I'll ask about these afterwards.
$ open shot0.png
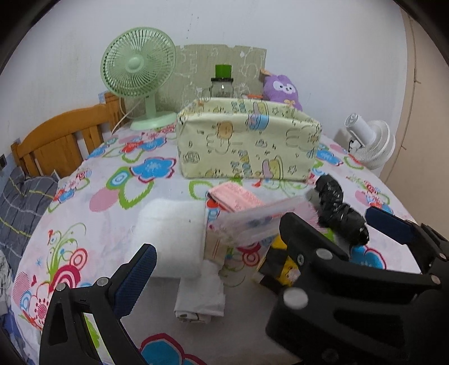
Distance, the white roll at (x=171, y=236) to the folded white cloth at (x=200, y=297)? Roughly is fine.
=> approx 56 mm
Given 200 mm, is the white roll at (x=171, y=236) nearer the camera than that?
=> Yes.
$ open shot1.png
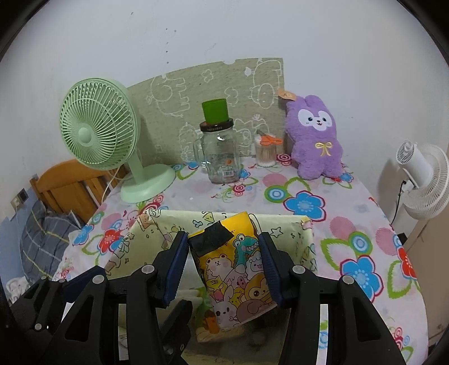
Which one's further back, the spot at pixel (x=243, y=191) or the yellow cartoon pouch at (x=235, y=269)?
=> The spot at pixel (x=243, y=191) sits farther back.
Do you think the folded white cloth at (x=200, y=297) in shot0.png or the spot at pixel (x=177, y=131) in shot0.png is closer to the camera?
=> The folded white cloth at (x=200, y=297) in shot0.png is the nearer one.
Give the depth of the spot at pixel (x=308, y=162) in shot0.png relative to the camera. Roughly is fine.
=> It's 227 mm away.
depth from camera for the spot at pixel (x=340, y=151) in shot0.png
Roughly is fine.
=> Depth: 383 mm.
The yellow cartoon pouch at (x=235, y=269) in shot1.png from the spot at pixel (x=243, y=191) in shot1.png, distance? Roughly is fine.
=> roughly 265 mm
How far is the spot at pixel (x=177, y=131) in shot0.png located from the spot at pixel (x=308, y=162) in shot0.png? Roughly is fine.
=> It's about 184 mm.
